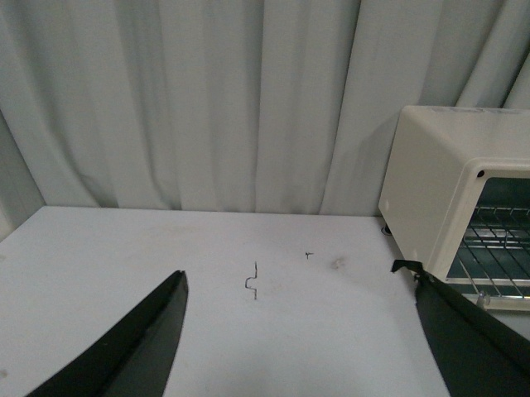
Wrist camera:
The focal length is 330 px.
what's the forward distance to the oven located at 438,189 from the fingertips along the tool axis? 9.5 in
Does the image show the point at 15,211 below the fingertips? no
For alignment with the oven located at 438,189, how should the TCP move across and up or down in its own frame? right 7.1 in, down 3.8 in
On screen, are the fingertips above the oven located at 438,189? no
